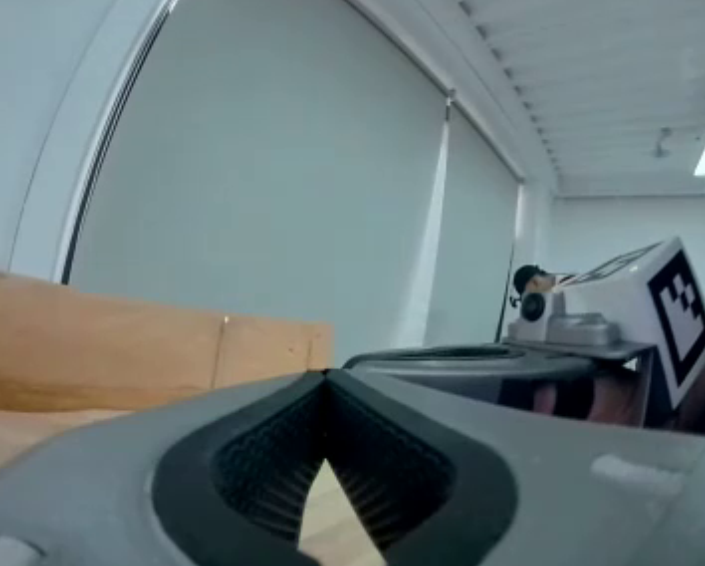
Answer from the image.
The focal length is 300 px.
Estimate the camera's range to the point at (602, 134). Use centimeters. Estimated at 246.2 centimeters.
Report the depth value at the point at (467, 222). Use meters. Estimated at 2.257 meters.
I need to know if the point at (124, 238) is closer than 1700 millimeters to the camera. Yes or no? yes
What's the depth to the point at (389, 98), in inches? About 58.2 inches.
